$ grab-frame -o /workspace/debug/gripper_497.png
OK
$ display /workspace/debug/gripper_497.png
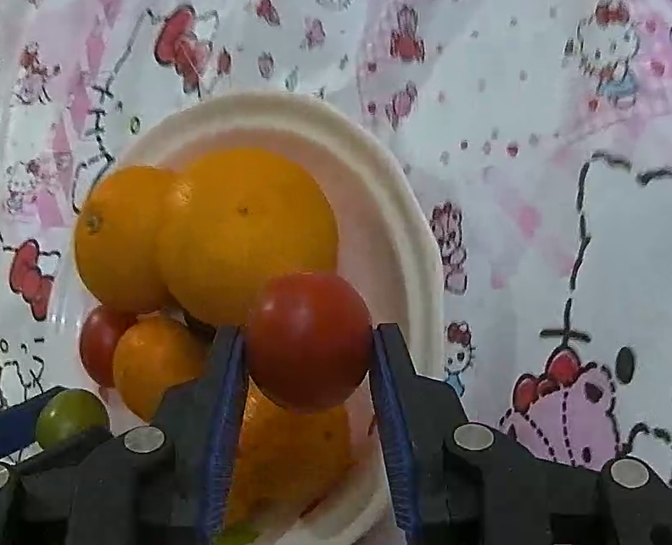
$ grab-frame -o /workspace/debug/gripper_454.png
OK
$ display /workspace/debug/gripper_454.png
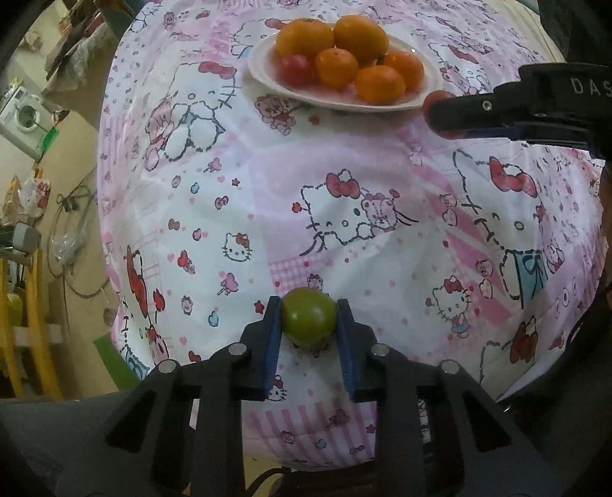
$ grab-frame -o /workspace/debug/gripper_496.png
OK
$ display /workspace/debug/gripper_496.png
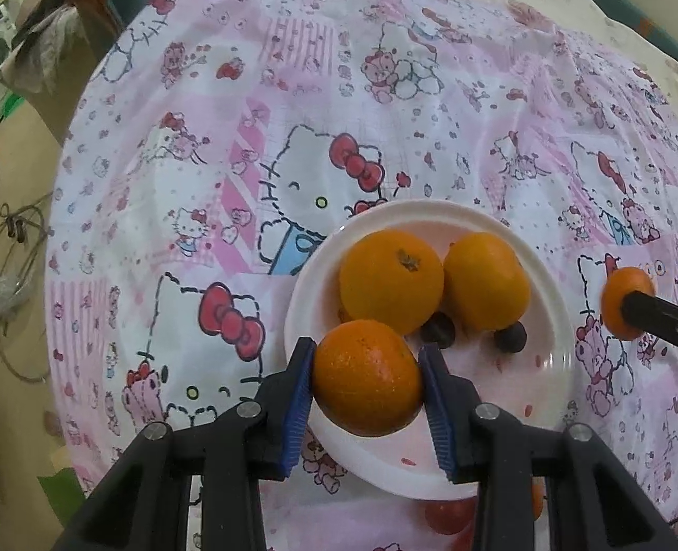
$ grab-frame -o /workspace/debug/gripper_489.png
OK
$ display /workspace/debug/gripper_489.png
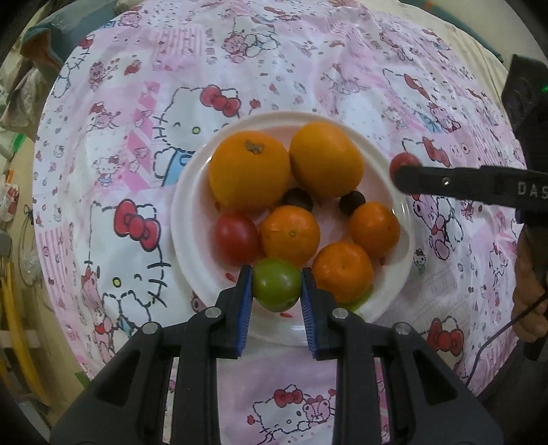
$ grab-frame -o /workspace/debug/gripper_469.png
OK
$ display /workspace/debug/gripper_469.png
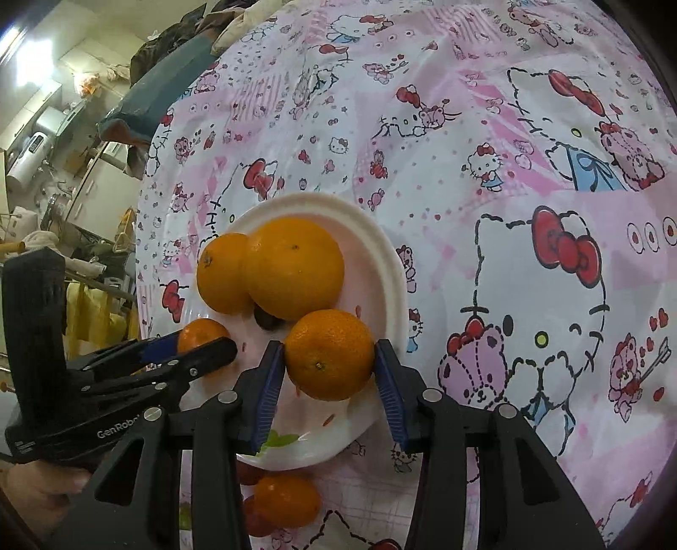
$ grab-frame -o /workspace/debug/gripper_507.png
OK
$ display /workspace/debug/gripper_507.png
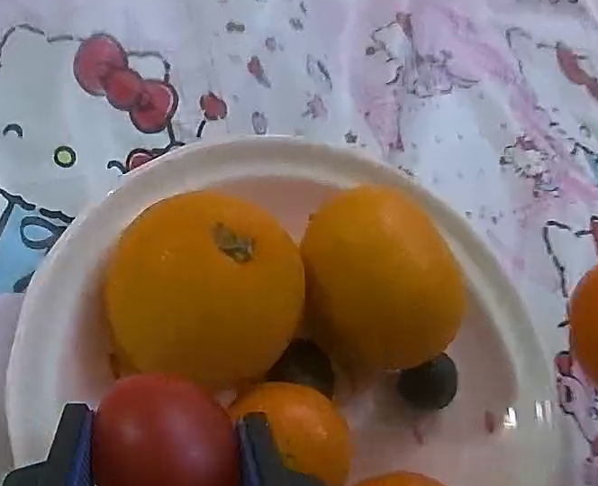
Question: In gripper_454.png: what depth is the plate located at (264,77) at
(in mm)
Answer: Roughly 164 mm

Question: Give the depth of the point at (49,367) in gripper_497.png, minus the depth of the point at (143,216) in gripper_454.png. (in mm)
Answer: 110 mm

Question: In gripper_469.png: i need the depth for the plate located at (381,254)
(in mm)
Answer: Roughly 144 mm

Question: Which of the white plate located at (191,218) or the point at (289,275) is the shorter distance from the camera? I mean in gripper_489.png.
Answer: The point at (289,275)

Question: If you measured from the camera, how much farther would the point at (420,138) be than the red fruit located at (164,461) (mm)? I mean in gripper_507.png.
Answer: Roughly 174 mm

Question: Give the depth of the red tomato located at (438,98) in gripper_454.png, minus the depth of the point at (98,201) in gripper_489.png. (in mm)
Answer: -29 mm

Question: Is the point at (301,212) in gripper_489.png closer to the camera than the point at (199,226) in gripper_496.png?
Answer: Yes

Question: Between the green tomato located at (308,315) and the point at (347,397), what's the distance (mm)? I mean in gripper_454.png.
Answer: Roughly 55 mm

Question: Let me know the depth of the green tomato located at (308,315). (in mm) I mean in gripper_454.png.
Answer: Roughly 105 mm

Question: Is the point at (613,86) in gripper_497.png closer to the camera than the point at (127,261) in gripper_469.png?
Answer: Yes

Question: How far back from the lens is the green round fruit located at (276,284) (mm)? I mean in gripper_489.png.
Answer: Roughly 105 mm

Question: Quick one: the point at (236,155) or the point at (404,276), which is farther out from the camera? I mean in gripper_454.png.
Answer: The point at (236,155)

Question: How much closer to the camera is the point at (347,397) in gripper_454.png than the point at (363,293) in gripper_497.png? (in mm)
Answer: 71 mm

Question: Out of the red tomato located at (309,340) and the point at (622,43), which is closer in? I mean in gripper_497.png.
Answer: The red tomato located at (309,340)

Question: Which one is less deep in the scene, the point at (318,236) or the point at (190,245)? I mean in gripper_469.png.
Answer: The point at (318,236)

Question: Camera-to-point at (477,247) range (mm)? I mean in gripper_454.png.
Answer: Roughly 132 mm

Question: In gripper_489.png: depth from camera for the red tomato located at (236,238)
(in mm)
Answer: Roughly 140 mm

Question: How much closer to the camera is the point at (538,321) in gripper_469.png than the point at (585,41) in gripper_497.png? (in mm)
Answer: 50 mm

